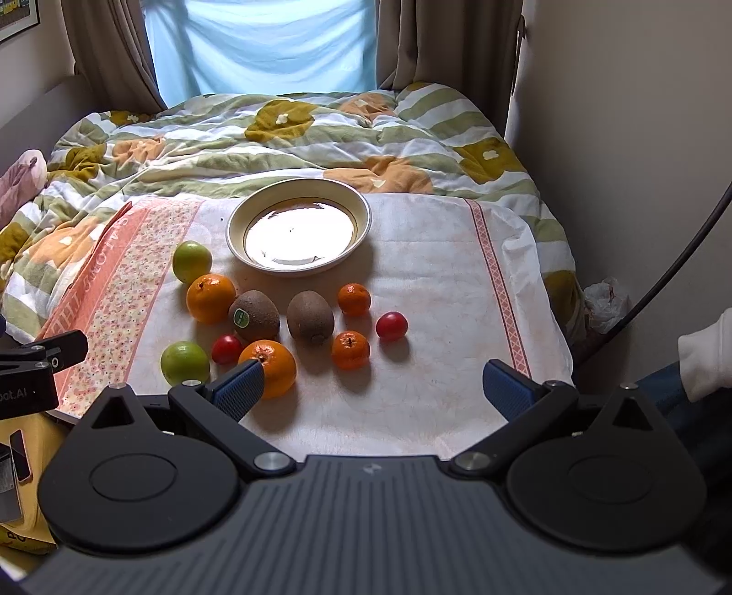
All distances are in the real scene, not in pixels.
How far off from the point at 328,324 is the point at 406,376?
0.10 m

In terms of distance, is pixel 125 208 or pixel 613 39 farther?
pixel 613 39

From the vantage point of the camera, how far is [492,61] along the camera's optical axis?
1197 millimetres

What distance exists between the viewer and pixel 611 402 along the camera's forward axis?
0.226ft

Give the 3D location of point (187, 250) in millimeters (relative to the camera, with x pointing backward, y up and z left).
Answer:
(-390, 40, 233)

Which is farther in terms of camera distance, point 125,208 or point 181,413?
point 125,208

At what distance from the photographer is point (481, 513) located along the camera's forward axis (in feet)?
0.14

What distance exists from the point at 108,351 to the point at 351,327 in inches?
12.68

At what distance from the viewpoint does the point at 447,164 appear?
0.90m

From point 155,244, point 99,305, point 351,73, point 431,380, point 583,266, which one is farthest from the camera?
point 351,73

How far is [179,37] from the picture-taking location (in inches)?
46.25

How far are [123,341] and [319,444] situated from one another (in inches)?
11.28

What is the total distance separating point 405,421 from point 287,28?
5.470ft

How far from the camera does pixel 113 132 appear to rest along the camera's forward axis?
1.06 meters

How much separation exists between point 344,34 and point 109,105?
1256 mm

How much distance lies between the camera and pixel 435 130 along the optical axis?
1.09m

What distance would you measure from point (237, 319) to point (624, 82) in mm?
1033

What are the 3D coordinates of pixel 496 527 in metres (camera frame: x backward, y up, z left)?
(-0.039, -0.037, -0.019)

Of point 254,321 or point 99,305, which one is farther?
point 99,305

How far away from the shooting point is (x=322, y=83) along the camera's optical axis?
4.753 feet

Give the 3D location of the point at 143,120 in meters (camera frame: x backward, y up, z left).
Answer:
(-1.262, 0.789, 1.107)

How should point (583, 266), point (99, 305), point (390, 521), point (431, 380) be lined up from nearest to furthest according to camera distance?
point (390, 521) → point (431, 380) → point (99, 305) → point (583, 266)

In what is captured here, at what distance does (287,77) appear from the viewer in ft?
4.64
